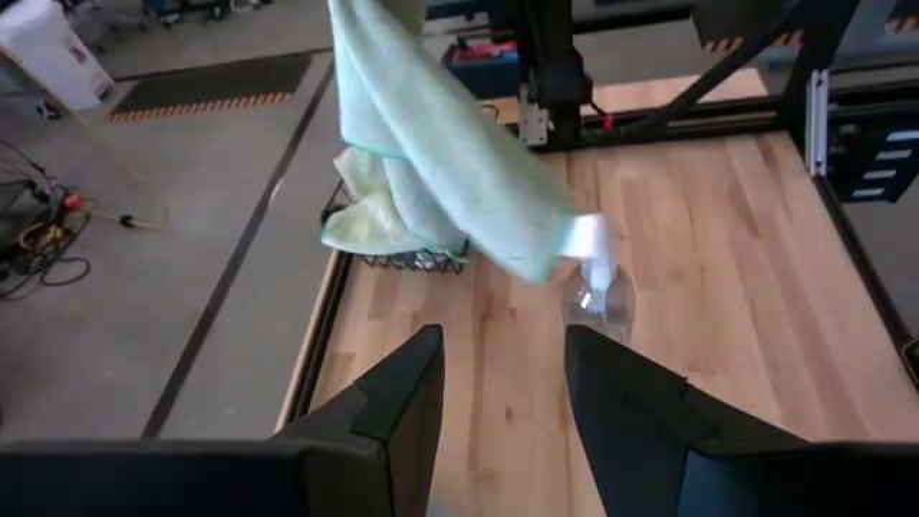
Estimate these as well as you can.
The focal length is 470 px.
Q1. How close are the fingertips to the bottle at <598, 289>, distance-wise (centimeters)?
A1. That's about 33.9 cm.

